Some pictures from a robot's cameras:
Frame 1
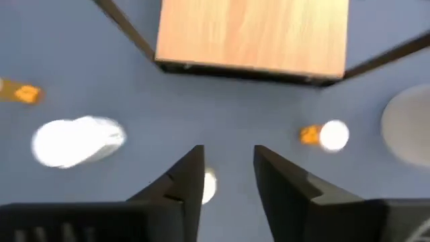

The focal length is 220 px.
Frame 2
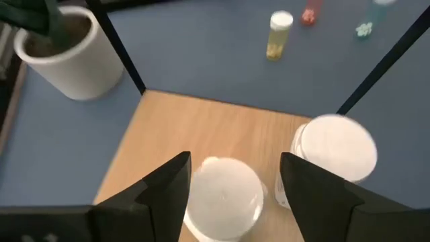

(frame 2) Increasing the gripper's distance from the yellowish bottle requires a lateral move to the left.
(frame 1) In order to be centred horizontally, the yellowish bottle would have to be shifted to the right.
